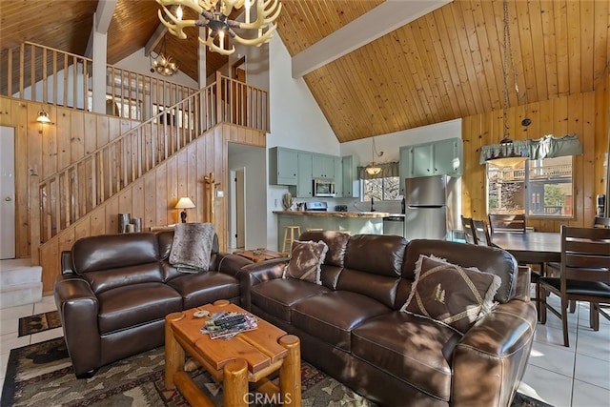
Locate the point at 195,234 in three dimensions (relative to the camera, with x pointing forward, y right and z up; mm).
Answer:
(3176, -1226, -353)

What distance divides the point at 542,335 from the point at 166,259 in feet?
12.3

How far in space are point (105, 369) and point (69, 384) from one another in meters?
0.21

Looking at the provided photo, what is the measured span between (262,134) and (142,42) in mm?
4818

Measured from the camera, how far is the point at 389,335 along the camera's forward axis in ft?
5.43

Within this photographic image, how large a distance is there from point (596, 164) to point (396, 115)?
3.55m

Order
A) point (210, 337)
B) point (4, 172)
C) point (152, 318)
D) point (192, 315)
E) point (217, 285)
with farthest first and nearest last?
point (4, 172)
point (217, 285)
point (152, 318)
point (192, 315)
point (210, 337)

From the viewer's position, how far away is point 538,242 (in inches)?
119

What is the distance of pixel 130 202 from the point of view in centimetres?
458

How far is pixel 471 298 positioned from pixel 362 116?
6.02m

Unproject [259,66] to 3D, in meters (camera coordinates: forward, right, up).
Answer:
(6.75, -1.08, 3.28)

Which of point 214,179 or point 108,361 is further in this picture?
point 214,179

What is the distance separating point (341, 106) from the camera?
7.15 metres

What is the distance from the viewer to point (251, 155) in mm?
6707

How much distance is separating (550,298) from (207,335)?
409cm

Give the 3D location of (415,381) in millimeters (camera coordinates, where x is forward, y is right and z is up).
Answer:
(1469, 572, -926)

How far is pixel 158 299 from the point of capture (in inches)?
92.4

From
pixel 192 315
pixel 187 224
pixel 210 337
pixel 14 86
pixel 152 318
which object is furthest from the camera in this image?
pixel 14 86

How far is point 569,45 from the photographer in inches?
164

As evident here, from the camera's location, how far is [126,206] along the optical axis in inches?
179

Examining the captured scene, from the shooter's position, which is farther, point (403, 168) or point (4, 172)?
point (403, 168)

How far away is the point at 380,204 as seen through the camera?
7293 millimetres

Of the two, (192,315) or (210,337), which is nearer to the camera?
(210,337)
